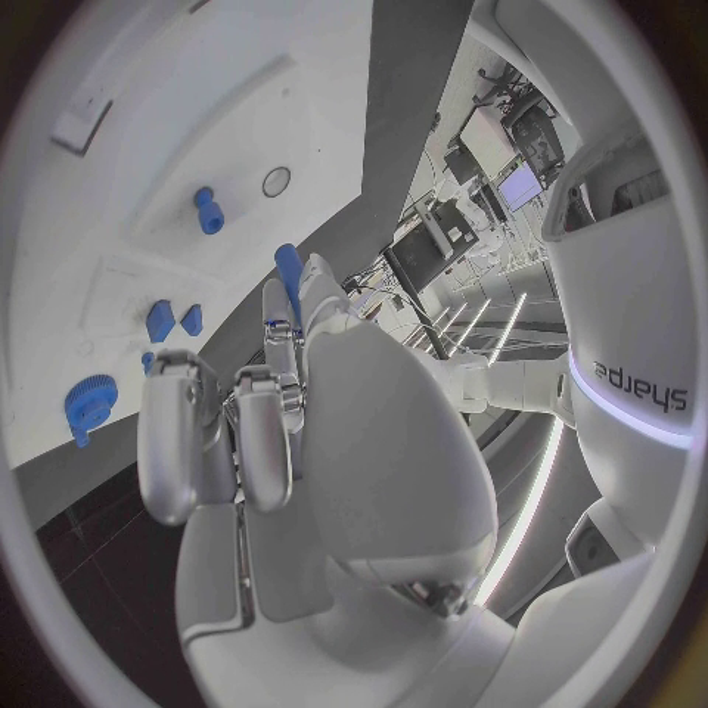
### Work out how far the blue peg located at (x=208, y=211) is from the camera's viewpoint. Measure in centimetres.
8.0 centimetres

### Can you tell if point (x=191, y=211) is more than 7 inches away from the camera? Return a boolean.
false

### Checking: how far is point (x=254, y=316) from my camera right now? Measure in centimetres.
30.7 centimetres

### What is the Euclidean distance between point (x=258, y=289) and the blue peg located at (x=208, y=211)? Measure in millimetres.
169 millimetres

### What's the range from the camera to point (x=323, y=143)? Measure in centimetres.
11.4 centimetres

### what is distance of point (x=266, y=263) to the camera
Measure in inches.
7.9 inches

